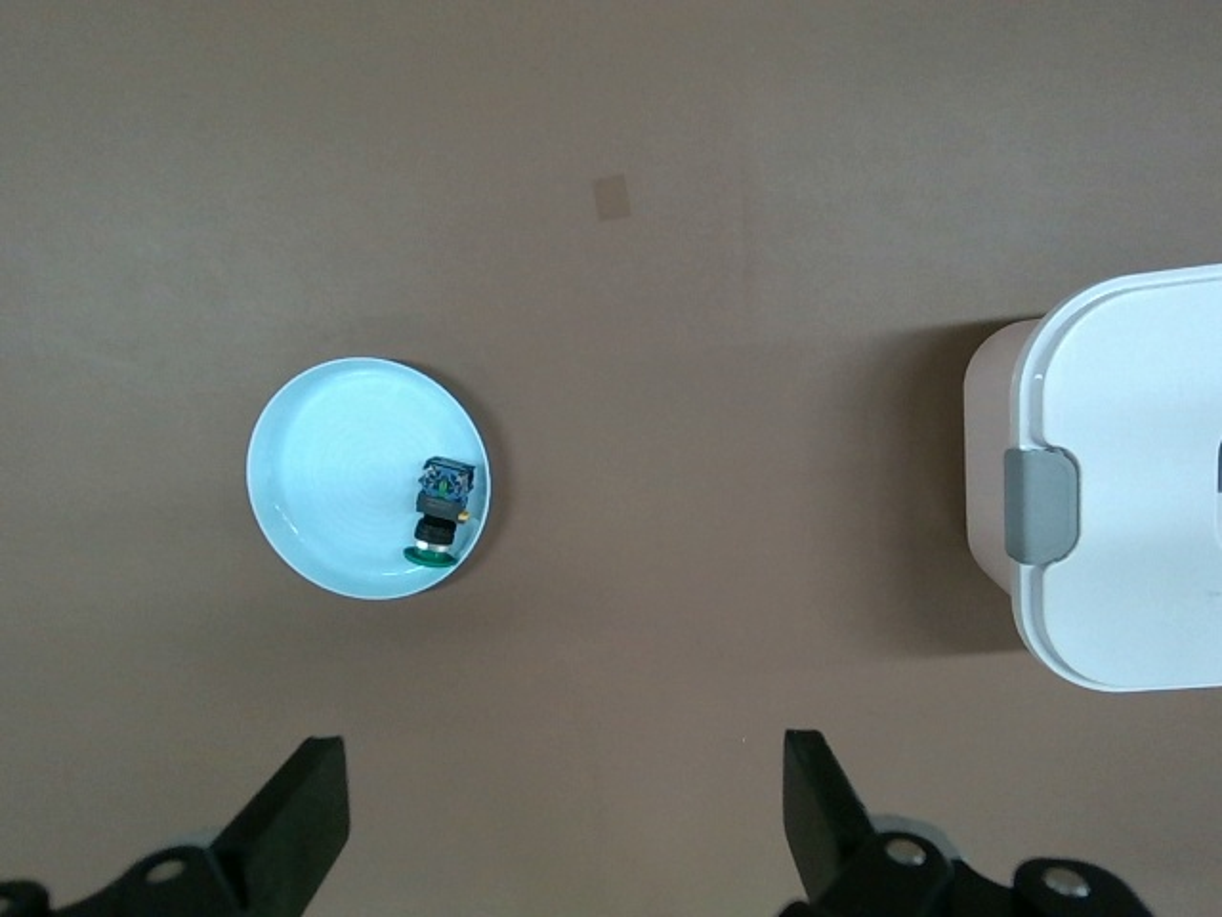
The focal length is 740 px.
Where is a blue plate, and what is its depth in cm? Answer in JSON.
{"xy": [346, 438], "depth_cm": 56.5}
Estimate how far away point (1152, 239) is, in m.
0.522
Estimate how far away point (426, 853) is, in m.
0.626
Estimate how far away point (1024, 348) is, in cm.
39.8
